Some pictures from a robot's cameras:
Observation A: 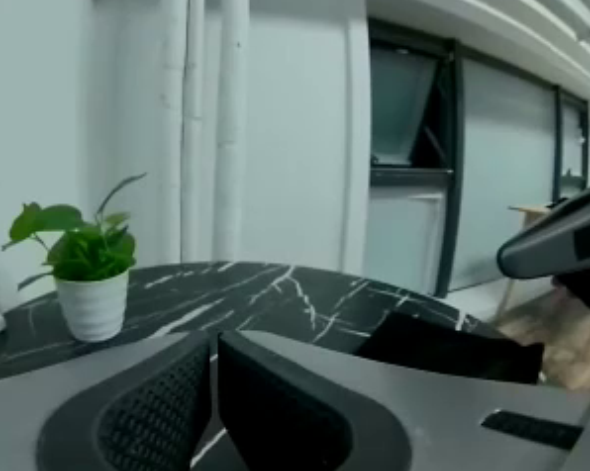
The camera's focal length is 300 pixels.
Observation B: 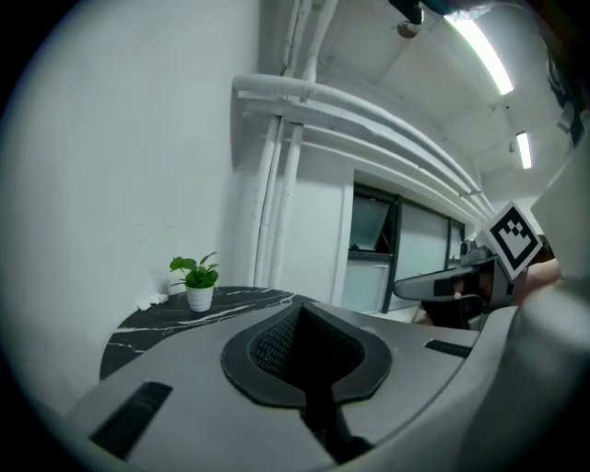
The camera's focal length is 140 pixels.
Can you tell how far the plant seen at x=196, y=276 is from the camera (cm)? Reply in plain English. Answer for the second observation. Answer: The plant seen at x=196, y=276 appears at a camera distance of 40.5 centimeters.
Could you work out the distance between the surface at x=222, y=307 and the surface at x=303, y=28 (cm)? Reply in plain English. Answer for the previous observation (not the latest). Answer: Between the surface at x=222, y=307 and the surface at x=303, y=28, the distance is 106.2 centimeters.
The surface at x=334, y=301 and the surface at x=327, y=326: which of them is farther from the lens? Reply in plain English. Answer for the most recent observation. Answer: Between the surface at x=334, y=301 and the surface at x=327, y=326, the one lying at greater depth is the surface at x=334, y=301.
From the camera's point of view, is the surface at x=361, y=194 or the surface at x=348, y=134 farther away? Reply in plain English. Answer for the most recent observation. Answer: Given the surface at x=348, y=134 and the surface at x=361, y=194, the farther one from the lens is the surface at x=361, y=194.
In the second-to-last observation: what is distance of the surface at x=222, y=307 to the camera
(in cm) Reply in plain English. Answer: Measured from the camera, the surface at x=222, y=307 is 50.4 centimeters away.
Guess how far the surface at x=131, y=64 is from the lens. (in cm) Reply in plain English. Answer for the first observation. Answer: The distance between the lens and the surface at x=131, y=64 is 79.7 centimeters.
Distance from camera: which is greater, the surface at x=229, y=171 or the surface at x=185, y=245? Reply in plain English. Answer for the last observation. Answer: Comparing the surface at x=229, y=171 with the surface at x=185, y=245, the object at greater depth is the surface at x=229, y=171.
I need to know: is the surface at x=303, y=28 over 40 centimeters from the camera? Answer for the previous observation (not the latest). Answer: Yes.
